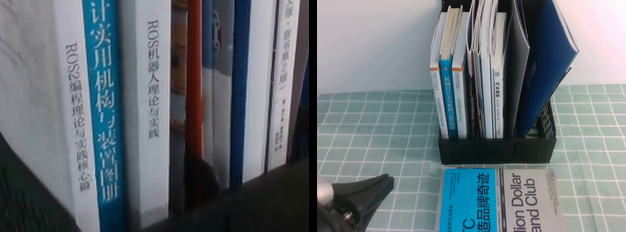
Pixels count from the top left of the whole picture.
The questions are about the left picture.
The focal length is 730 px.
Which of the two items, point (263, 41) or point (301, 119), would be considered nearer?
point (263, 41)

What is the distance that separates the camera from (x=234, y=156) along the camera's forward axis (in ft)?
1.288

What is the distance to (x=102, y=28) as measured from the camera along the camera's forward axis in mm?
317

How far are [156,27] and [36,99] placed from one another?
69mm

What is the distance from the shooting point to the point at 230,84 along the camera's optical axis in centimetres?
36.3

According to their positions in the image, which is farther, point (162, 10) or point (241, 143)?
point (241, 143)

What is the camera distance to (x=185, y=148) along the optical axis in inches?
15.57

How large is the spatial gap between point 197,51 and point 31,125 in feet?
0.295

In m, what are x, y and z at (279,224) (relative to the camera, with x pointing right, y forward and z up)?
(0.075, 0.435, -0.065)

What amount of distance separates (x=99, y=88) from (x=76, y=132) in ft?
0.075

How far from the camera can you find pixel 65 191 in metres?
0.362

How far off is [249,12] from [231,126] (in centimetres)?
6.8

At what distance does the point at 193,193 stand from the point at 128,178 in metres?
0.052

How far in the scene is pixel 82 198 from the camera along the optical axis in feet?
1.177

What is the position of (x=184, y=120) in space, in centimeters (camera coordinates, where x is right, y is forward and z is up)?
(1.6, 38.4, -0.2)

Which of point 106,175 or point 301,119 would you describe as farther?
point 301,119

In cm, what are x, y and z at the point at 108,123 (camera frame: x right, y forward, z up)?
(-2.2, 34.7, -0.3)

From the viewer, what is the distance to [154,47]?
0.328 meters

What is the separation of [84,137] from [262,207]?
12.8cm

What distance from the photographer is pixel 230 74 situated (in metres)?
0.360

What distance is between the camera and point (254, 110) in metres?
0.376
